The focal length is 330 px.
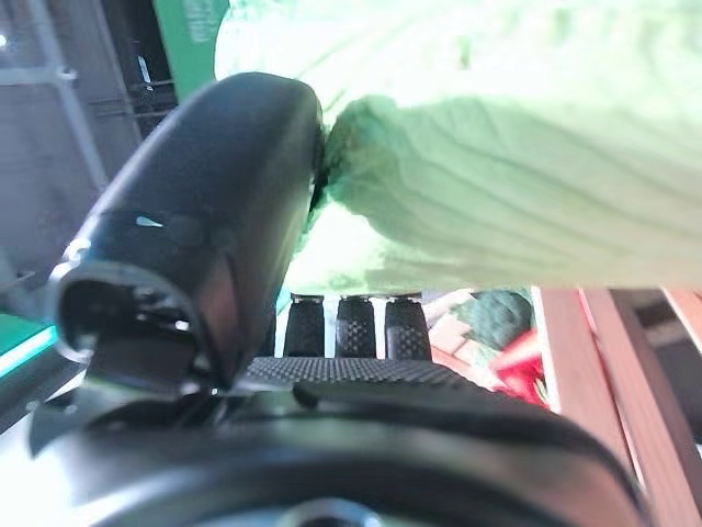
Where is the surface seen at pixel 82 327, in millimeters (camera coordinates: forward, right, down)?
(53, -38, 10)

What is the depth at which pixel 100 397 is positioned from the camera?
0.05 meters

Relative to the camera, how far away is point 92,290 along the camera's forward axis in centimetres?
5.1

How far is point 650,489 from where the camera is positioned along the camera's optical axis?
0.23 meters

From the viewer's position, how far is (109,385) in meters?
0.05

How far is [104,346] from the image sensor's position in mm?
53

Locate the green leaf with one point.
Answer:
(494, 210)

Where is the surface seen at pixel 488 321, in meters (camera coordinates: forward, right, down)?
(0.530, 0.266, 0.092)

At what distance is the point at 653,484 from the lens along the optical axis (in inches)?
9.13

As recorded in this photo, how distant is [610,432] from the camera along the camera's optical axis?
0.26 metres

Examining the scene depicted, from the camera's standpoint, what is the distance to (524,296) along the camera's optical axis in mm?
495
